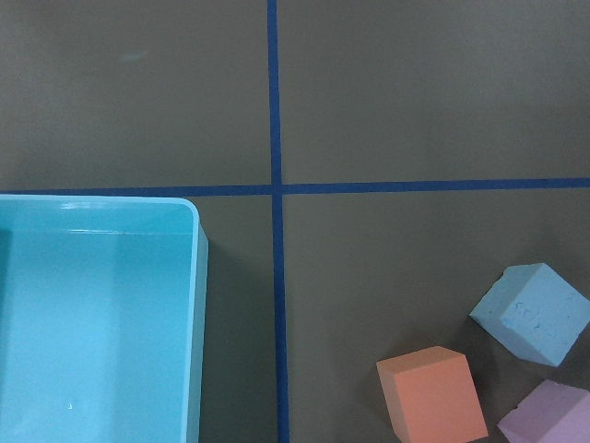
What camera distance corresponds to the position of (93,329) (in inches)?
14.89

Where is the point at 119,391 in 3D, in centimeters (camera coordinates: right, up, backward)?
(-15.2, -14.6, -37.0)

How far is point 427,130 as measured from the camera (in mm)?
430

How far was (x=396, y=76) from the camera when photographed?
439 millimetres

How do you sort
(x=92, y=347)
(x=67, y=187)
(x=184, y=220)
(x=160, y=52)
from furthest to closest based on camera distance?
(x=160, y=52), (x=67, y=187), (x=92, y=347), (x=184, y=220)

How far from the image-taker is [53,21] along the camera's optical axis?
43.3 centimetres

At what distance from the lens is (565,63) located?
450 millimetres

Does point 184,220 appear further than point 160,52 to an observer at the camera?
No

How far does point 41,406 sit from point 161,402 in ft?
0.33

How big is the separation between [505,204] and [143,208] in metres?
0.34

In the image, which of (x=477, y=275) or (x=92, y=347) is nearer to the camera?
(x=92, y=347)

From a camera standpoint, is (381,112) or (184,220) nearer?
(184,220)

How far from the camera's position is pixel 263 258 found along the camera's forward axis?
40.1cm

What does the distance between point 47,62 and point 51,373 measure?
298 millimetres

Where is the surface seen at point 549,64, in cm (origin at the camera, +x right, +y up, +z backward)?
(26.8, 16.8, -44.9)

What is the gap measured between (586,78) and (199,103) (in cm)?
40.4

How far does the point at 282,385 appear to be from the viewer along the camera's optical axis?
0.38 meters

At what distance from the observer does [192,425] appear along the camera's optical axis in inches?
12.30

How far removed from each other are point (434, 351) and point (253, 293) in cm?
16.8

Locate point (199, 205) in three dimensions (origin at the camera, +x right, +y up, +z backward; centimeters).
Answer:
(-9.1, 1.7, -40.7)

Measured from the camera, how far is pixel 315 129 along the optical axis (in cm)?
42.5

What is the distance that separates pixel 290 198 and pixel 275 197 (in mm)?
15

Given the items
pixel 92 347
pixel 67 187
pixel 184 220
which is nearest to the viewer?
pixel 184 220
